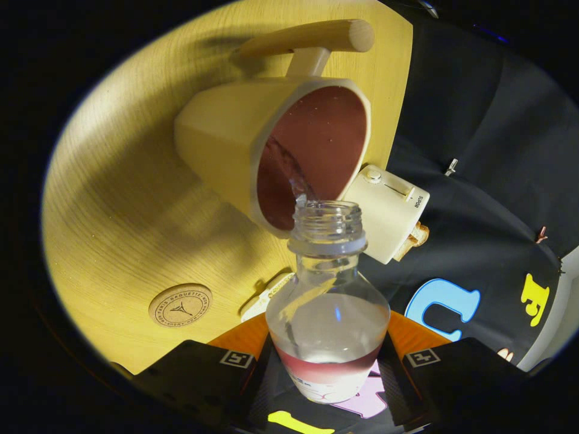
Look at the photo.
<question>Work out which of the small cream toaster-like appliance seen at (390,214) and the stamped emblem seen at (180,305) is closer to the camera.</question>
<answer>stamped emblem</answer>
<question>What depth does the camera see the point at (259,87) at in centimeters?</question>
<answer>5.3</answer>
<question>Report the depth value at the point at (482,321). In centimeters, please.</question>
<answer>36.0</answer>
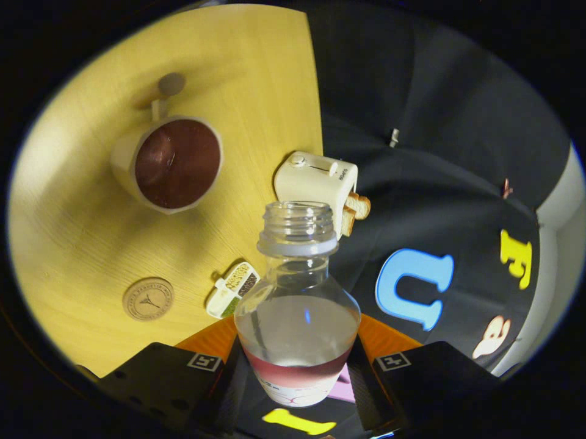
<question>Work out which of the point at (424,128) and the coaster seen at (148,299) is closer to the camera.</question>
<answer>coaster seen at (148,299)</answer>
<question>What depth does the camera see the point at (366,95) at in centimeters?</question>
<answer>70.3</answer>
<question>Report the depth value at the point at (351,136). In centimeters, please.</question>
<answer>92.6</answer>
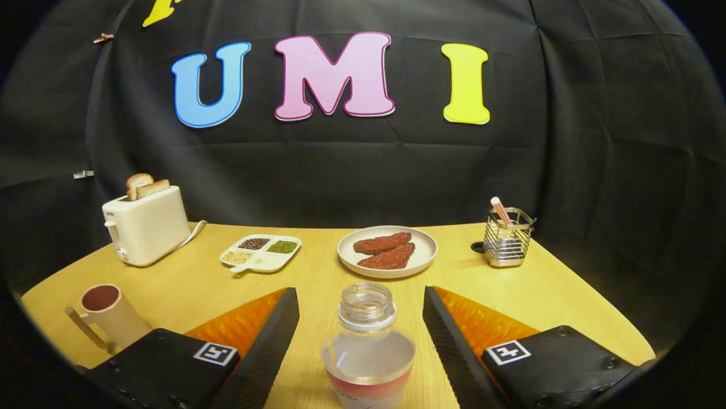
<question>Work out which of the wooden table seen at (565,295) and the point at (502,229) is closer to the camera.</question>
<answer>wooden table seen at (565,295)</answer>
<question>What depth does the camera see the point at (542,82) at in centimeters?</question>
<answer>63.6</answer>
<question>Report the depth value at the white toaster seen at (146,223). In centimeters, please.</question>
<answer>41.2</answer>
